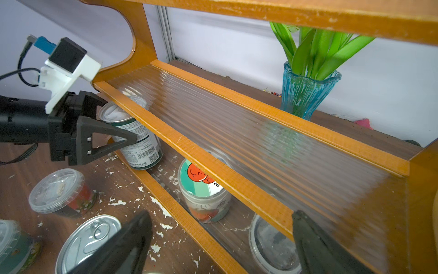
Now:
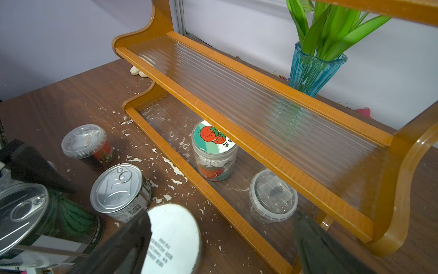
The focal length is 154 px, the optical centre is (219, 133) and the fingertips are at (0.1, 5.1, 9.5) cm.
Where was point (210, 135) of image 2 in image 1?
[199, 173]
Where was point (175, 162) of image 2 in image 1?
[163, 203]
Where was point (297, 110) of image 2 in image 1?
[293, 137]
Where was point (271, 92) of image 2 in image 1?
[263, 117]
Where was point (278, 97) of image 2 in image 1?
[272, 122]
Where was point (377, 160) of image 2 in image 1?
[395, 193]
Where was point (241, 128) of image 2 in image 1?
[231, 168]
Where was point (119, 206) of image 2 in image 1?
out of view
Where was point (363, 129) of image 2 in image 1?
[373, 156]
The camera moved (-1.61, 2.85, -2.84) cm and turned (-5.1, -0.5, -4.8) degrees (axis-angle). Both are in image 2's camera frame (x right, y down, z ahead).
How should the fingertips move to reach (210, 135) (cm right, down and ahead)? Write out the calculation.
In image 1: (199, 173)
Lens distortion: small, but non-square pixels can throw off triangulation
Estimated depth ≈ 26.0 cm
Right of the camera = (x − centre x) × depth / focal length = (210 − 219) × 26.0 / 154 = -1.5 cm
Down from the camera = (y − centre y) × depth / focal length = (135 − 133) × 26.0 / 154 = 0.3 cm
From the fingertips = (right, down, depth) − fingertips = (-1.5, 0.3, 26.0) − (0.1, 5.1, 9.5) = (-1.6, -4.8, 16.5) cm
Between the fingers? no
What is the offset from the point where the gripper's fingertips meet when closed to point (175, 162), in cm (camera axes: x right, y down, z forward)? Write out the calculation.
In image 1: (163, 203)
Lens distortion: small, but non-square pixels can throw off triangulation
Estimated depth ≈ 31.5 cm
Right of the camera ≈ -9.1 cm
Down from the camera ≈ 5.4 cm
From the fingertips = (right, down, depth) − fingertips = (-9.1, 5.4, 31.5) − (0.1, 5.1, 9.5) = (-9.2, 0.3, 22.0) cm
Between the fingers? no
